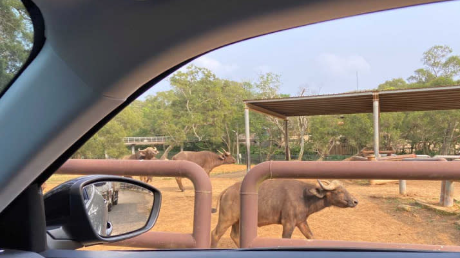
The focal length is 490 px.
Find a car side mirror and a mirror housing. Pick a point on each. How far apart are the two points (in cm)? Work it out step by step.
Car side mirror: at (99, 210), depth ≈ 102.6 cm
Mirror housing: at (77, 216), depth ≈ 92.3 cm
Gap in the image plane ≈ 0.8 cm
Depth gap = 102.6 − 92.3 = 10.3 cm
Distance = √(gap in the image plane² + depth gap²) = √(0.8² + 10.3²) = 10.3 cm
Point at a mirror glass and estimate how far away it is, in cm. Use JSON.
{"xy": [117, 207], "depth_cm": 122.8}
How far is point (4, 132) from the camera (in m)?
0.797
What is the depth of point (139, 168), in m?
1.686
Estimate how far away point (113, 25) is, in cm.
79.2
